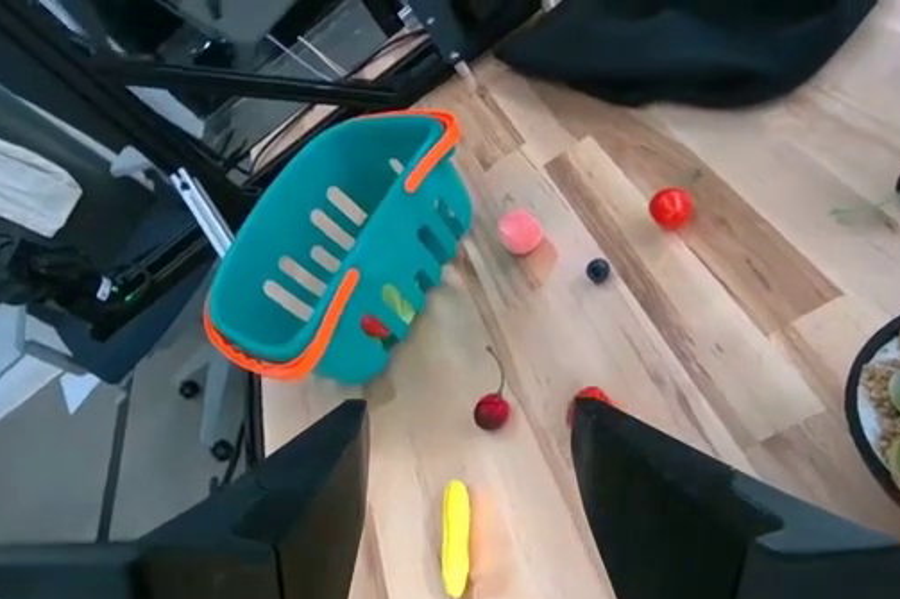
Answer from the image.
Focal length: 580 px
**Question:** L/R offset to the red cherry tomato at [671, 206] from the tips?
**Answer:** 15 cm to the right

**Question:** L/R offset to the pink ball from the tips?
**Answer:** 6 cm to the right

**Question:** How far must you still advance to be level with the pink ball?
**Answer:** 33 cm

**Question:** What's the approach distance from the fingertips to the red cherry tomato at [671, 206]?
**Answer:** 28 cm

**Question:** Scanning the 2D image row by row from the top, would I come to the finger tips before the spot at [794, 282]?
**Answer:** no

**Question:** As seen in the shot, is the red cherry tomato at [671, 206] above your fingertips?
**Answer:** yes

